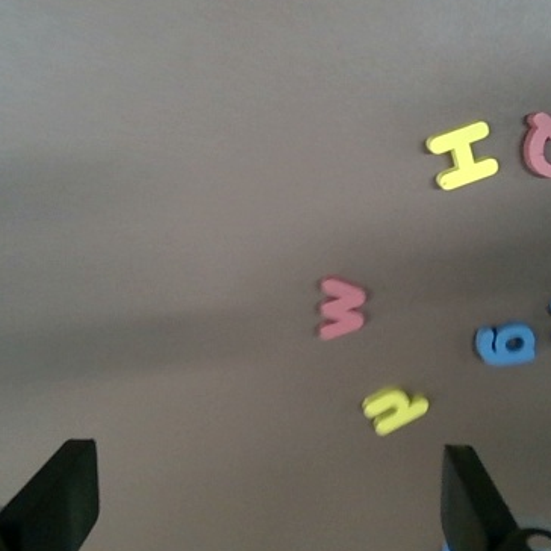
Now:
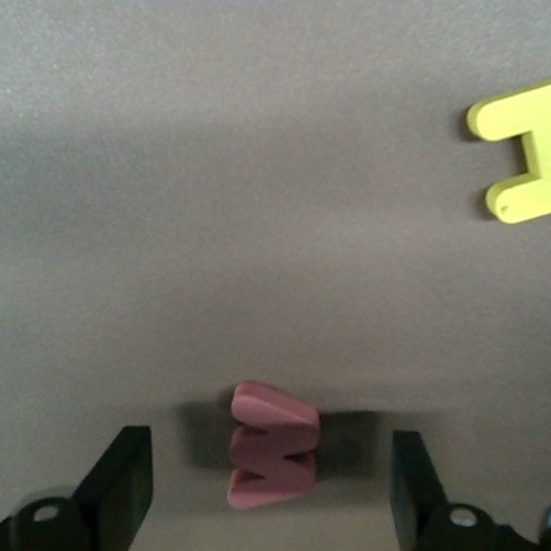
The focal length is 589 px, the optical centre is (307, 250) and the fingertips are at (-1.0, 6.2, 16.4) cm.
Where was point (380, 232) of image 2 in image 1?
[389, 197]
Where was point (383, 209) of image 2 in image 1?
[390, 187]
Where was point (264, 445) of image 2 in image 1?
[337, 305]
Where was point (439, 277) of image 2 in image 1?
[418, 217]
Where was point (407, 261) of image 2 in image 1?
[403, 210]
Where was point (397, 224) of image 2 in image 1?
[397, 193]
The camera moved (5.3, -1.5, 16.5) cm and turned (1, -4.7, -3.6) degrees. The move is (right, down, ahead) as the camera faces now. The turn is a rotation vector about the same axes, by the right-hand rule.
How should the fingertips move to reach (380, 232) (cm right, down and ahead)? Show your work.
In image 1: (389, 197)
Lens distortion: small
Corrected for the turn = (389, 197) rotated by (-1, 4.7, 3.6) degrees = (442, 213)
Shift in x = 442 - 380 = 62 px
Pixels from centre = 442 - 307 = 135 px
Depth = (focal length × move right - pixels from centre × move ahead) / shift = (589 × 5.3 - 135 × 16.5) / 62 = (3121.7 - 2227.5) / 62 = 894.2 / 62 = 14.4 cm
Right of the camera = (x - centre x) × depth / focal length = (380 - 307) × 14.4 / 589 = 1.8 cm
Down from the camera = (y - centre y) × depth / focal length = (232 - 250) × 14.4 / 589 = -0.4 cm
Offset = (right, down, depth) - fingertips = (1.8, -0.4, 14.4) - (-1.0, 6.2, 16.4) = (2.8, -6.6, -2.0) cm
Would closing now pinch that exact spot? no
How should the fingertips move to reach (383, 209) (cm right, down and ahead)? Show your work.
In image 1: (390, 187)
Lens distortion: small
Corrected for the turn = (390, 187) rotated by (-1, 4.7, 3.6) degrees = (443, 203)
Shift in x = 443 - 383 = 60 px
Pixels from centre = 443 - 307 = 136 px
Depth = (focal length × move right - pixels from centre × move ahead) / shift = (589 × 5.3 - 136 × 16.5) / 60 = (3121.7 - 2244) / 60 = 877.7 / 60 = 14.6 cm
Right of the camera = (x - centre x) × depth / focal length = (383 - 307) × 14.6 / 589 = 1.9 cm
Down from the camera = (y - centre y) × depth / focal length = (209 - 250) × 14.6 / 589 = -1.0 cm
Offset = (right, down, depth) - fingertips = (1.9, -1.0, 14.6) - (-1.0, 6.2, 16.4) = (2.9, -7.2, -1.8) cm
Would closing now pinch that exact spot? no
